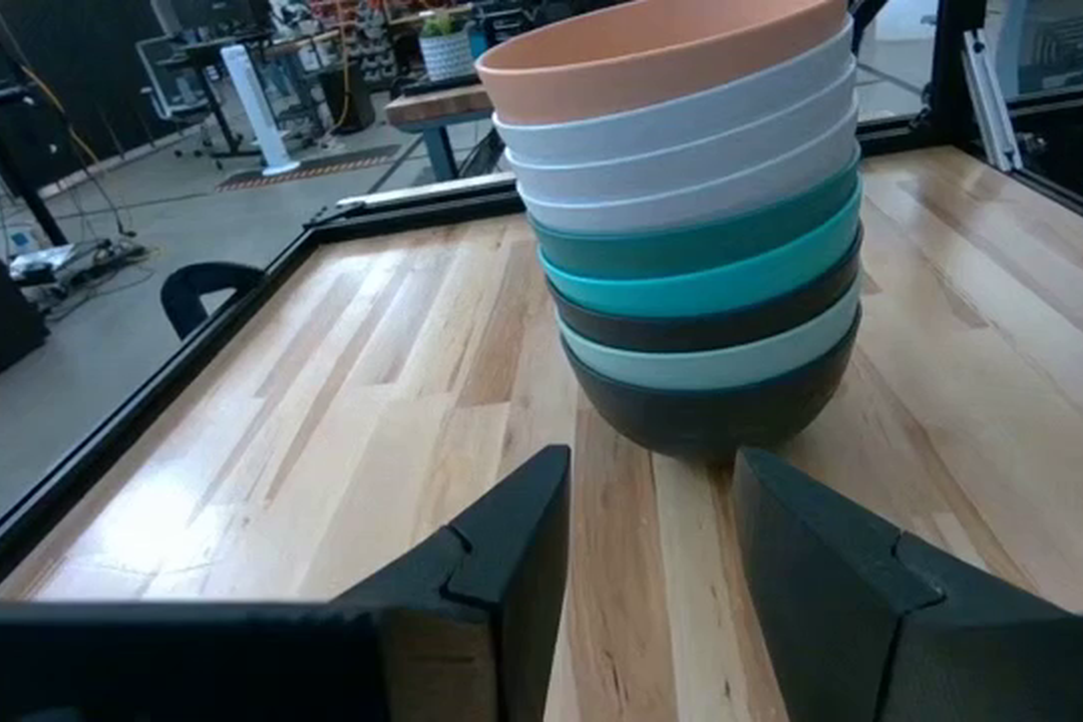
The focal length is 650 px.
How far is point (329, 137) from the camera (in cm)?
567.3
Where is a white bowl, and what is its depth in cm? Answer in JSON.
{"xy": [694, 117], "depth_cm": 21.4}
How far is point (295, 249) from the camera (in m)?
0.73
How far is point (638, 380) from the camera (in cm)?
27.8
